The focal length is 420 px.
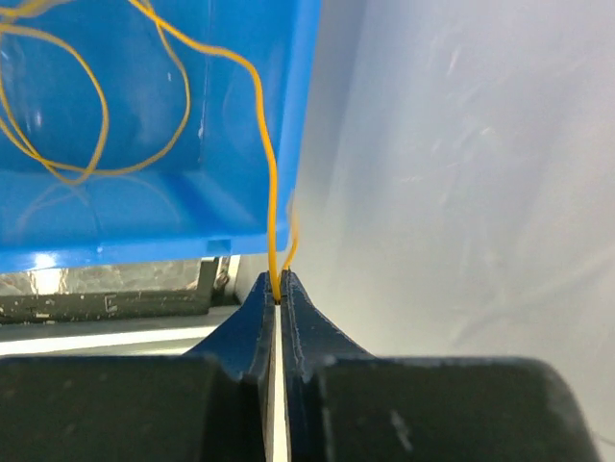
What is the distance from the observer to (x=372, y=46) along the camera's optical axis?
0.24 m

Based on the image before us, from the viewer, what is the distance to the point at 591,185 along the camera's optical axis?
15.1 centimetres

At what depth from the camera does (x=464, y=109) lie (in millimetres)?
192

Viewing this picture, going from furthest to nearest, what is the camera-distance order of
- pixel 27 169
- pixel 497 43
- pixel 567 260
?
pixel 27 169 > pixel 497 43 > pixel 567 260

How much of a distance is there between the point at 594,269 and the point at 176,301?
276mm

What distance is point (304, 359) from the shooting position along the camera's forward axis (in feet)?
0.24

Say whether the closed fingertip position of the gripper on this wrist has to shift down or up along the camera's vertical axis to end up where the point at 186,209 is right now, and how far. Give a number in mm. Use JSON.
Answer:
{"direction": "up", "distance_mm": 29}

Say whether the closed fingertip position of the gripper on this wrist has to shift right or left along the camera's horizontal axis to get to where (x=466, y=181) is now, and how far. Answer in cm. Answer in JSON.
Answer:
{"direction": "right", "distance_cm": 8.2}

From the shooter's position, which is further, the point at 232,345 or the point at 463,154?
the point at 463,154

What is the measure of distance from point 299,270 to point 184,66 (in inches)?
6.21

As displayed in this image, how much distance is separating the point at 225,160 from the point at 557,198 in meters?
0.17

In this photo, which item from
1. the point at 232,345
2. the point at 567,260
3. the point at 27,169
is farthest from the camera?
the point at 27,169

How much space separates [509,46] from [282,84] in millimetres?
95

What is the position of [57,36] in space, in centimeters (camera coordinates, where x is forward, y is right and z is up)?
(21.9, -13.8, 10.7)

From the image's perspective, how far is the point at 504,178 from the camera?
0.18 meters

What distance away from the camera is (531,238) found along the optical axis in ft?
0.55

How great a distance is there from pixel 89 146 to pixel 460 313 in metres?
0.23

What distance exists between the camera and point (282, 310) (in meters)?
0.11

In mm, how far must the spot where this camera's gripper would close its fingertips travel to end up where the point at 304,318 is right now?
50

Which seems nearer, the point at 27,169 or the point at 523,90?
the point at 523,90

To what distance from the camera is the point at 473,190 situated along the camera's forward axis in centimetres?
18.8

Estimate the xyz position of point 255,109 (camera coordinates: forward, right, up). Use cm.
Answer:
(21.5, -2.8, 6.3)

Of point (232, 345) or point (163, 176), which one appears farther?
point (163, 176)

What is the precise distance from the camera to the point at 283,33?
179mm

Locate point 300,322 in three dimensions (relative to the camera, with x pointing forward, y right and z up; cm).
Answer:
(9.6, -0.2, -2.1)

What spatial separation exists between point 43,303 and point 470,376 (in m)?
0.31

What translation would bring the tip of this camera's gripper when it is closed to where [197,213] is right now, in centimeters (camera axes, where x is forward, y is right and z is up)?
(6.9, -4.8, 2.7)
